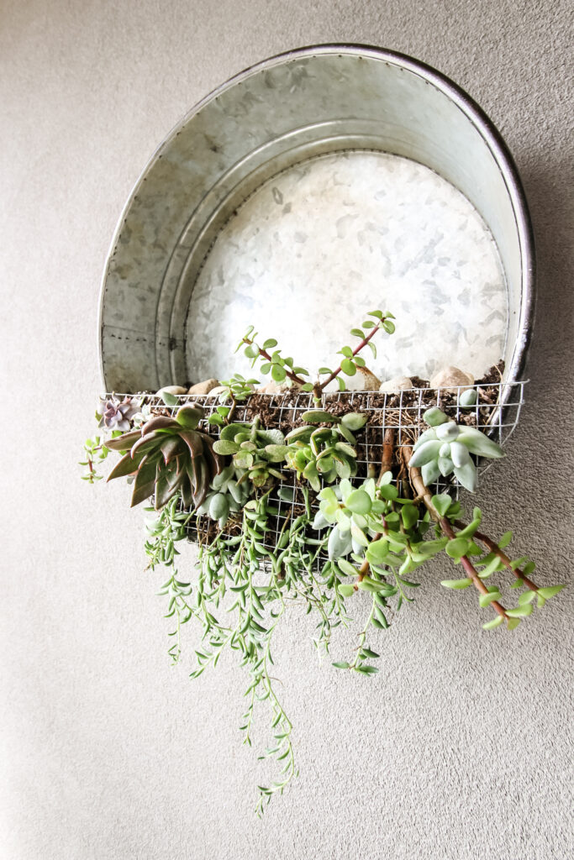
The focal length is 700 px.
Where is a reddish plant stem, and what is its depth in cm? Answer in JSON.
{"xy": [446, 530], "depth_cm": 47.6}
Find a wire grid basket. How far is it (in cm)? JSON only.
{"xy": [368, 436], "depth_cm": 54.0}
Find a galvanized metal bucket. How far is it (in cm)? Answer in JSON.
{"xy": [268, 148], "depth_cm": 73.7}
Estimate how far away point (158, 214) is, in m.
0.752
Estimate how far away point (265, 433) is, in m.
0.563
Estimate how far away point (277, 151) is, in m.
0.743
